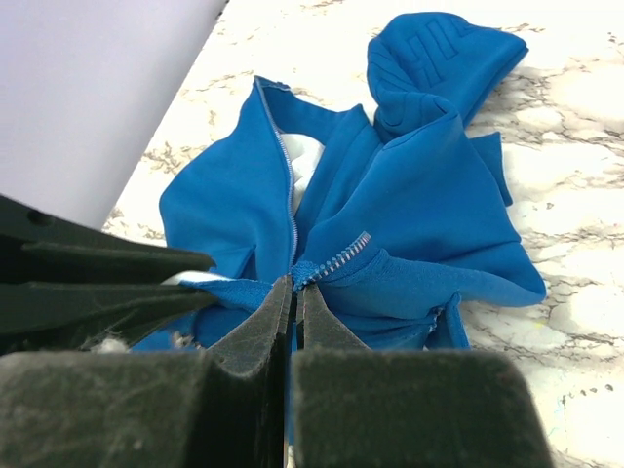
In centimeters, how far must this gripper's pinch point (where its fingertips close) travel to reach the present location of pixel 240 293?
3.5

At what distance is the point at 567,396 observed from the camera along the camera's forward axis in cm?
31.6

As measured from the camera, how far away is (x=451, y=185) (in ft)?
1.057

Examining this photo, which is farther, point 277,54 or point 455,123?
point 277,54

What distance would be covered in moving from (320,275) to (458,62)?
0.389 metres

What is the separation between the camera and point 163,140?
2.248 ft

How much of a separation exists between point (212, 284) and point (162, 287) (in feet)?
0.076

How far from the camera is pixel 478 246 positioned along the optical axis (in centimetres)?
31.1

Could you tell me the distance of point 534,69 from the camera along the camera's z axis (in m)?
0.425

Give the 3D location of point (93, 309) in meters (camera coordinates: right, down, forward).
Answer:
(-0.090, 0.029, 0.153)

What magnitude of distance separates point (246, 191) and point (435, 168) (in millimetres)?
208

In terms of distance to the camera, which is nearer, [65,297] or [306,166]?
[65,297]

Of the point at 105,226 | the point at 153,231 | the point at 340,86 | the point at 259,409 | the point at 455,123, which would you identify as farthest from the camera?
the point at 105,226

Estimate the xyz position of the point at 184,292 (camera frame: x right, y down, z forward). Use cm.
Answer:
(-6.3, 2.7, 18.4)

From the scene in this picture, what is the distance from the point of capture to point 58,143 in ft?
2.059

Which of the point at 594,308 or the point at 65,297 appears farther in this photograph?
the point at 594,308

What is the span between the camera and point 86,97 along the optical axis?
641mm

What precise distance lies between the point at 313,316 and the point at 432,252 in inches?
8.98

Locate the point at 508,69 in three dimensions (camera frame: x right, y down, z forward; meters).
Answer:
(0.203, -0.175, 0.396)

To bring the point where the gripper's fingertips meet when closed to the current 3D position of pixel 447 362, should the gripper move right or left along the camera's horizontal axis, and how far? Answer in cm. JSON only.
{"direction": "right", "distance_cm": 1.7}

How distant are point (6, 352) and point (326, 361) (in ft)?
0.547

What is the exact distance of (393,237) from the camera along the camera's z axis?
302mm

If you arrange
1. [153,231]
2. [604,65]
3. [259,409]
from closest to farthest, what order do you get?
[259,409] → [604,65] → [153,231]

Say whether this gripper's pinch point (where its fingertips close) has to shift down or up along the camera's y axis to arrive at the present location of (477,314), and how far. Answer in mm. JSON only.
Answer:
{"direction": "down", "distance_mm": 55}

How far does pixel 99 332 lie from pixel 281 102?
442 mm

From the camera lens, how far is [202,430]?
0.128ft

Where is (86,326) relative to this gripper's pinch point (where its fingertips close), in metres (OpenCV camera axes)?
(-0.091, 0.018, 0.011)
